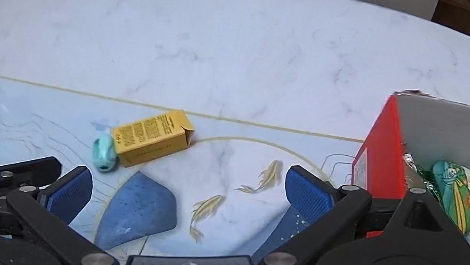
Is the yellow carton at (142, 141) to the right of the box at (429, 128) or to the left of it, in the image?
left
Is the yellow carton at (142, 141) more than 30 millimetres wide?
yes
